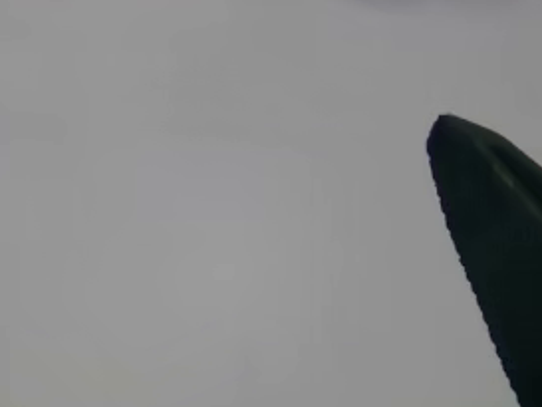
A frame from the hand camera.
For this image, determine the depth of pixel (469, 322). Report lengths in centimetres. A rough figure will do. about 29 cm
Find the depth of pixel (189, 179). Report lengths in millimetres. about 313 mm
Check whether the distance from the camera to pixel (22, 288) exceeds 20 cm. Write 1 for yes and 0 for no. 1
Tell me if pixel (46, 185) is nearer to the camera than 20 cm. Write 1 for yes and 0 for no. 0
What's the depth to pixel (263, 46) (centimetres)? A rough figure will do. about 40 cm
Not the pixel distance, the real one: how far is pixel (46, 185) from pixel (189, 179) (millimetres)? about 69 mm
